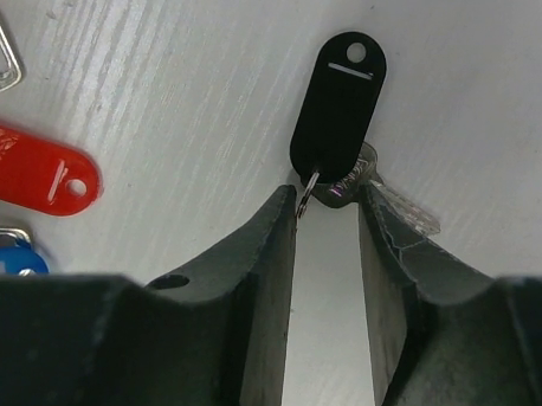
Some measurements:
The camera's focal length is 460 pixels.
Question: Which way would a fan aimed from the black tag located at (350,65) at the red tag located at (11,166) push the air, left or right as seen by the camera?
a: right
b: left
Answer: b: left

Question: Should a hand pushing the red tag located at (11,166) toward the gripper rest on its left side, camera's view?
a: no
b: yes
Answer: b: yes

